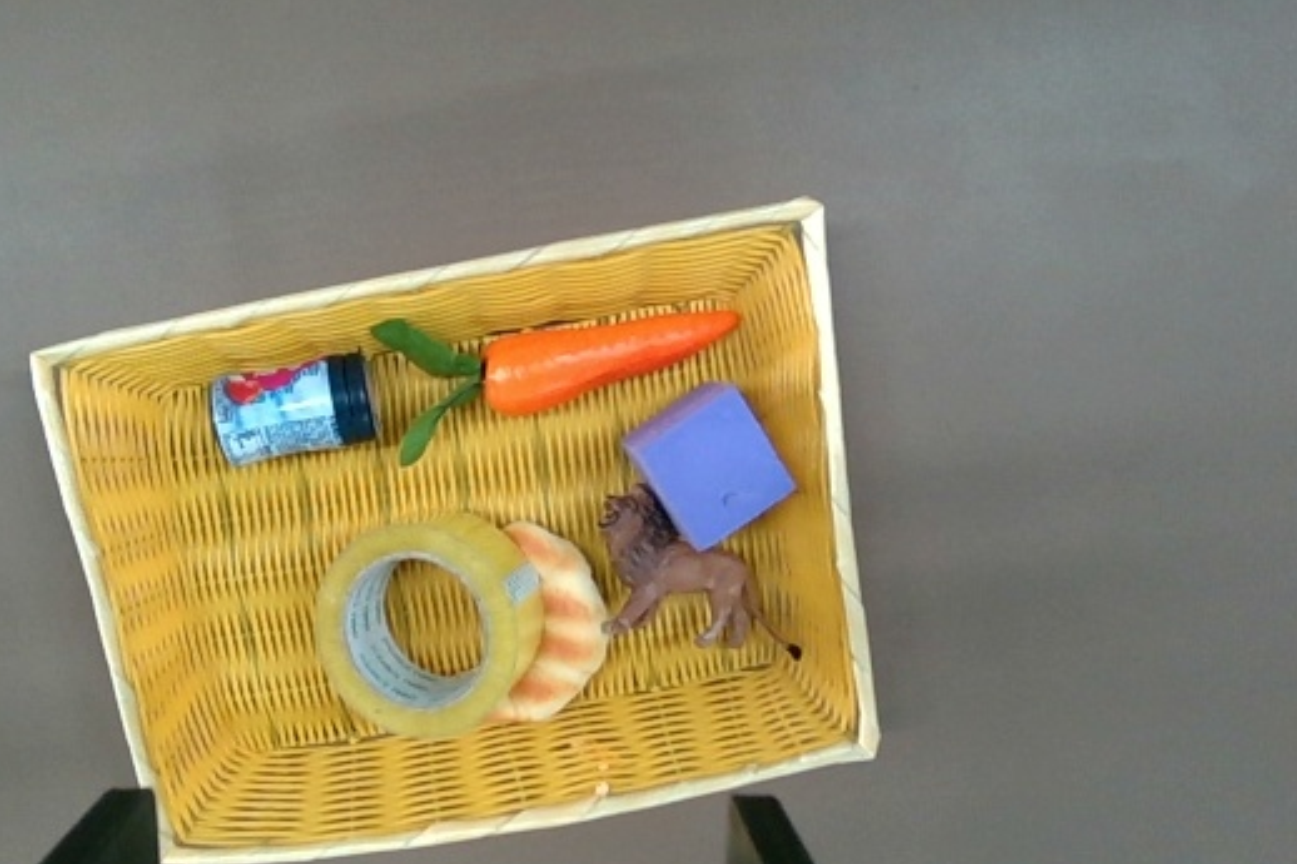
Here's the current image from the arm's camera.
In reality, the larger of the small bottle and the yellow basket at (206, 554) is the yellow basket.
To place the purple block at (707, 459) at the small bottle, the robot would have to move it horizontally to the left in the image.
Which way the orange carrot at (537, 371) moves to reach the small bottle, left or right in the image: left.
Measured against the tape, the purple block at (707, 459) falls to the right in the image.
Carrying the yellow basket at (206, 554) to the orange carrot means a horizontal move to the right in the frame.
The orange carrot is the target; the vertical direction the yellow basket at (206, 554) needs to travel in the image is up.
